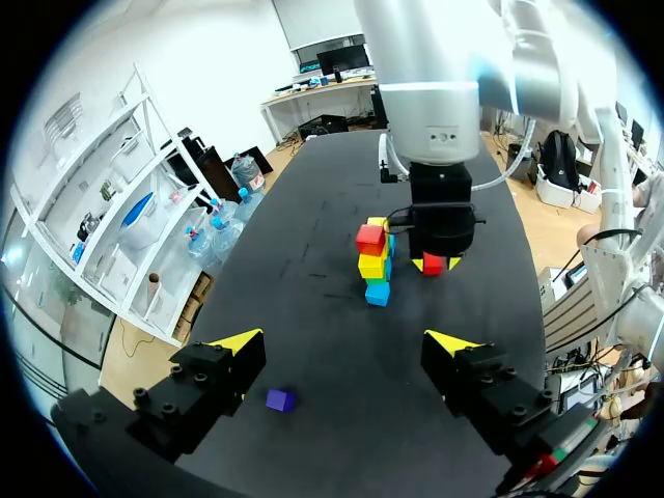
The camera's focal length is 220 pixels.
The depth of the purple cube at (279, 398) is 254mm.
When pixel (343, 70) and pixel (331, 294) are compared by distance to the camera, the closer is pixel (331, 294).
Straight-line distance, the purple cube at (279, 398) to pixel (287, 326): 131mm.
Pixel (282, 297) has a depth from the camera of 394mm.
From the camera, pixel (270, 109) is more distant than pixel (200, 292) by 1060mm.
